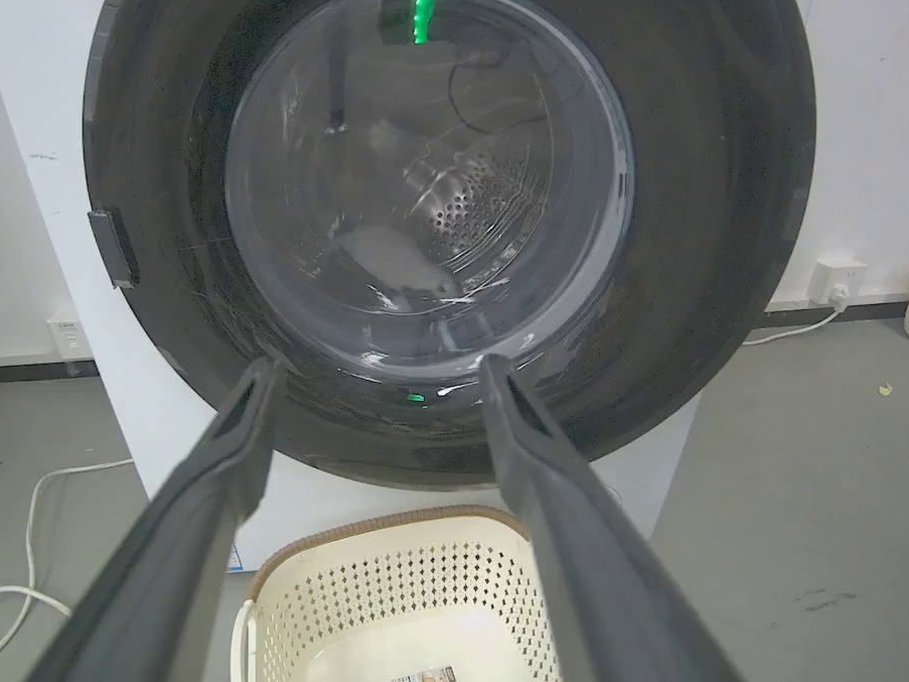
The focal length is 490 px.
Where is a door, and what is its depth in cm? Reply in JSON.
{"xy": [704, 191], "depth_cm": 34.6}
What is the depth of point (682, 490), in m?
0.730
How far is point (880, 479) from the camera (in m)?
0.715
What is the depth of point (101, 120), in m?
0.335
